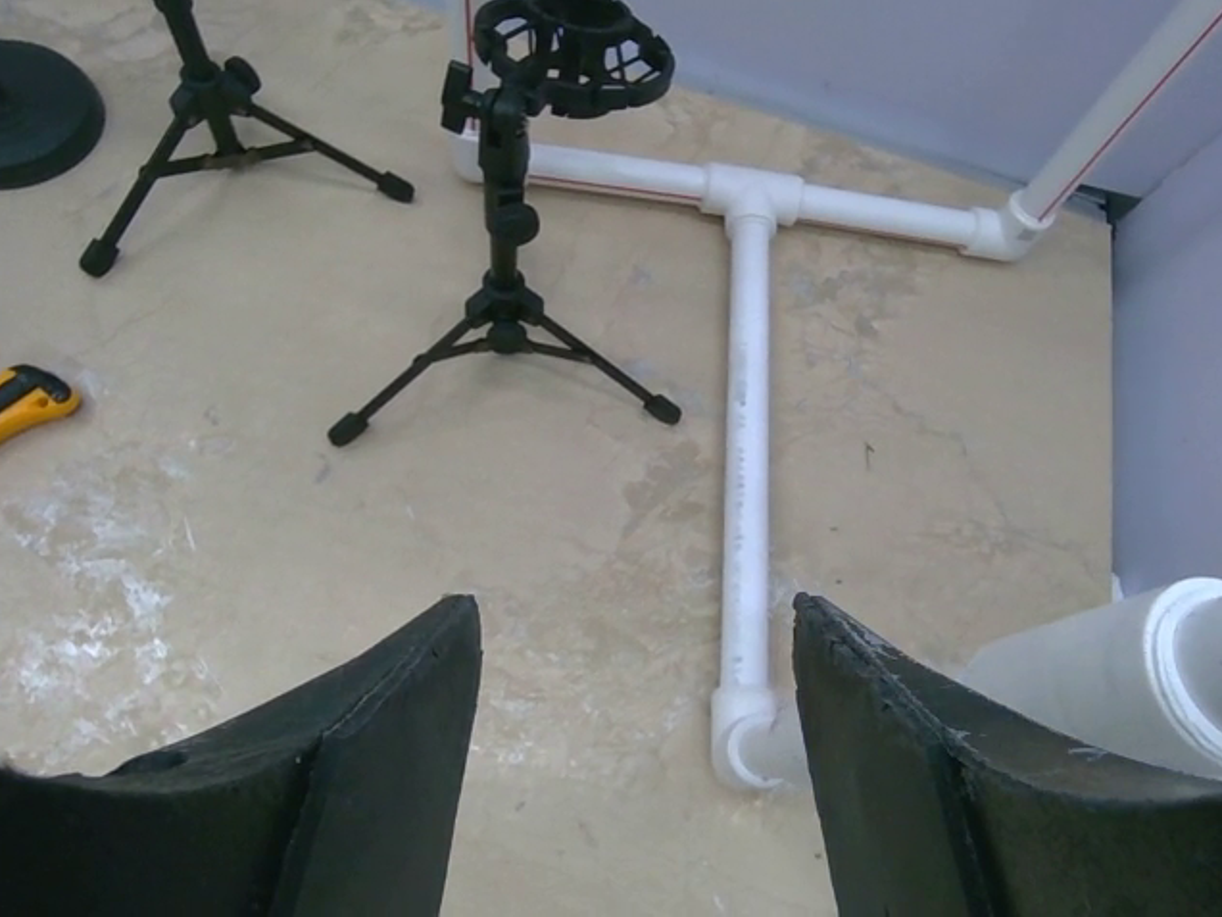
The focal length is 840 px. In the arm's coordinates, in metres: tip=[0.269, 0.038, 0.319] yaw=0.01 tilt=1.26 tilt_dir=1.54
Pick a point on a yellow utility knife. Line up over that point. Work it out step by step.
Yellow utility knife: pixel (24, 398)
Spot straight below the gripper: (551, 777)
Offset right in the image: about -0.289 m
Offset up in the image: about 0.180 m
Image right, in the arm's axes = (cos(yaw), sin(yaw)) = (cos(0.01), sin(0.01)) = (1.000, 0.010)
Image up, in the arm's axes = (-sin(yaw), cos(yaw)) = (-0.010, 1.000)
Move = offset right * image right + offset up * image up = -0.289 * (1.000, 0.010) + 0.180 * (-0.010, 1.000) = (-0.291, 0.177) m
Goal = tip + move = (0.269, 0.038) + (-0.291, 0.177) = (-0.022, 0.215) m
Distance to move = sqrt((-0.291)^2 + 0.177^2) = 0.341 m
Lined up before moving (within 0.02 m)? 0.341 >= 0.02, so no
